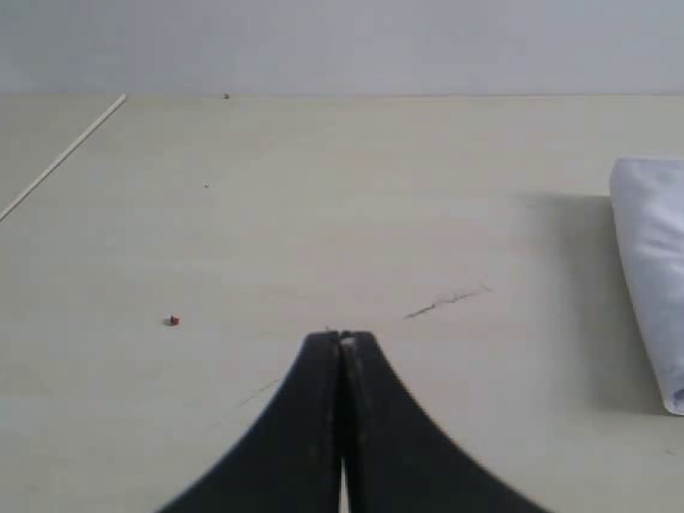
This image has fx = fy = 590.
### Please give distance of the surface at (672, 431) from the surface at (104, 198). Use inches. Roughly is fine. Format: JSON
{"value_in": 18}

### Find the distance between the surface at (634, 13) and the surface at (567, 338). Use inches. Roughly is fine. Format: JSON
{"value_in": 16}

### Which one's nearer, the surface at (63, 315) or the surface at (394, 190)? Format: JSON
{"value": "surface at (63, 315)"}

### how far away is the surface at (672, 431) from the camera in this shot
Use inches. Roughly is fine. Format: JSON
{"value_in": 12}

### Find the depth of the surface at (634, 13). Use inches. Roughly is fine. Format: JSON
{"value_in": 23}

### Which is nearer in depth, the surface at (104, 198) or the surface at (567, 338)? Format: JSON
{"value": "surface at (567, 338)"}

### Tell me the distance from the camera to the surface at (221, 170). Use inches. Roughly is fine. Format: JSON
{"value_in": 22}

